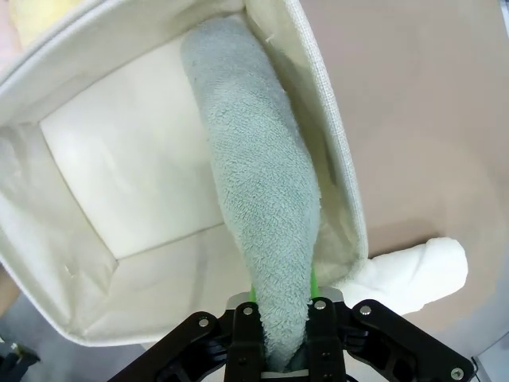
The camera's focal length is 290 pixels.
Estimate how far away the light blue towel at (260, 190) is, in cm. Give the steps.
Real size: about 4.6 cm
Endpoints: (219, 202), (315, 175)
Apparent size = sqrt((315 - 219)^2 + (202 - 175)^2) = 100 px
Distance from the camera = focal length * real size / apparent size = 290 * 4.6 / 100 = 13.3 cm
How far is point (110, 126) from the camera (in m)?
0.247
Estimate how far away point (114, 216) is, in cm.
28.2
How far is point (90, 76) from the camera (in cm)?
20.0
